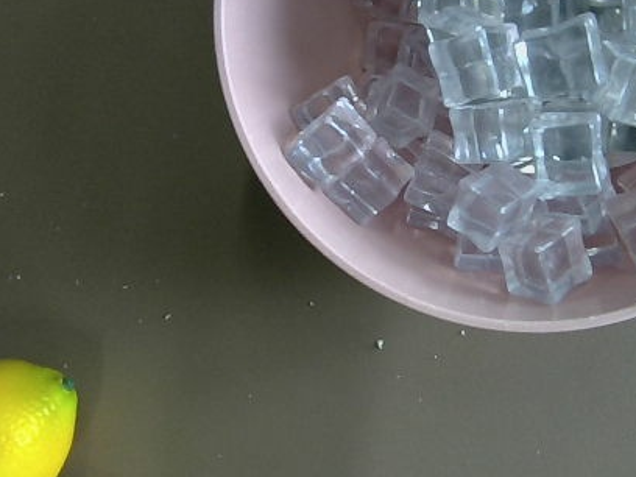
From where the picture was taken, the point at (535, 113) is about 23.1 cm away.
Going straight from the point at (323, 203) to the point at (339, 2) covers 9.4 cm.
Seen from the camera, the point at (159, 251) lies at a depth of 34.5 cm.
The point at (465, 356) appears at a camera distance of 32.5 cm.
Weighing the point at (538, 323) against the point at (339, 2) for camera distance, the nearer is the point at (538, 323).
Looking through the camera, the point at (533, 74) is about 22.8 cm away.
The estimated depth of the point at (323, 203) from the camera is 26.2 cm.
